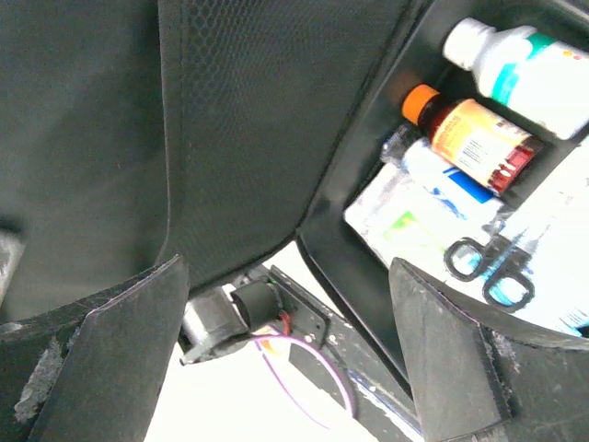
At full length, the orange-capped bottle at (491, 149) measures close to 4.0 in.
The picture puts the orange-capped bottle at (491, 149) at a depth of 9.4 in.
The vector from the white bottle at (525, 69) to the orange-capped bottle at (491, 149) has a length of 2.0 in.
